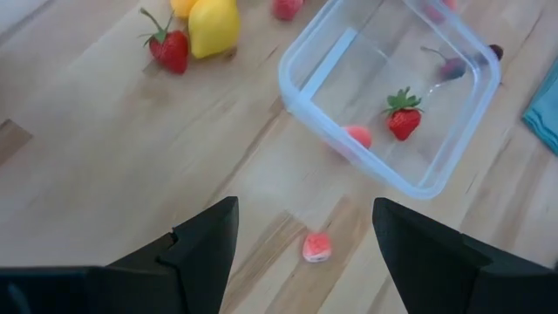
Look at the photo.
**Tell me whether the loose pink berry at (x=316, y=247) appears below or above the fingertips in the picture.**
below

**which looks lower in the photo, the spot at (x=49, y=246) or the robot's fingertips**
the spot at (x=49, y=246)

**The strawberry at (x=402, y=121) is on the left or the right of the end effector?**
right

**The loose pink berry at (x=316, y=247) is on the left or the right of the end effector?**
right

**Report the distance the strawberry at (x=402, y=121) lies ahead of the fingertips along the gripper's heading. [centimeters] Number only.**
18.1

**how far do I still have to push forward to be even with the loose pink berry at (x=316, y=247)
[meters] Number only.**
0.113

